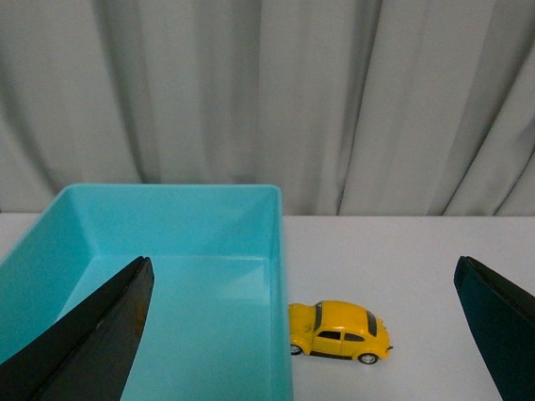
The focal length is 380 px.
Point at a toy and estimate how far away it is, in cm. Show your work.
Location: (340, 331)
Edges: (336, 357), (344, 301)
Size in pixels = sqrt((344 - 336)^2 + (357 - 301)^2) = 57 px
True size ≈ 5.1 cm
Distance from the camera = focal length * true size / size in pixels = 380 * 5.1 / 57 = 34.0 cm
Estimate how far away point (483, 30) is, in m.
0.39
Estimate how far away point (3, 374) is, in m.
0.06
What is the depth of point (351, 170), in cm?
50.5
